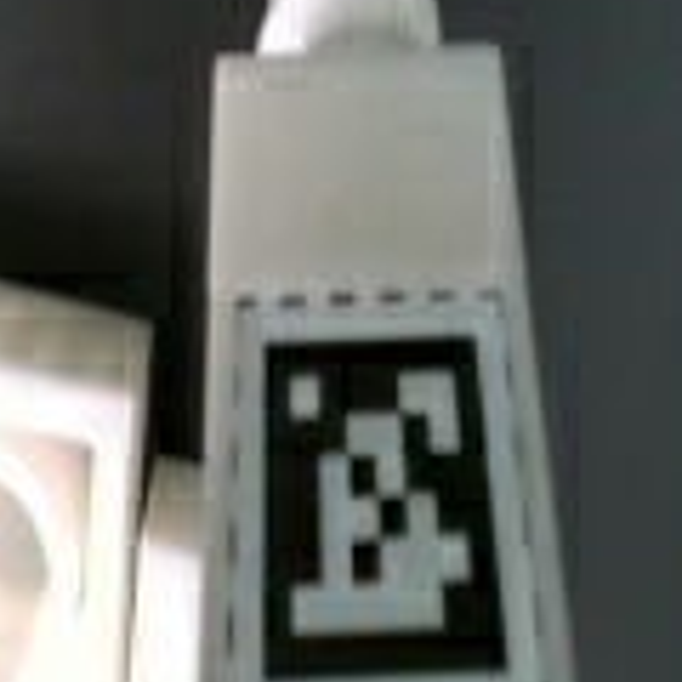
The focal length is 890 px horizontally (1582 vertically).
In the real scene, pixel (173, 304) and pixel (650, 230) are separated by 10.3 cm, point to point.
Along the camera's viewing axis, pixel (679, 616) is 20.9 cm out.
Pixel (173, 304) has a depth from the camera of 18.9 cm.
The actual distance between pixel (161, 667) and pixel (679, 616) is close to 11.9 cm.
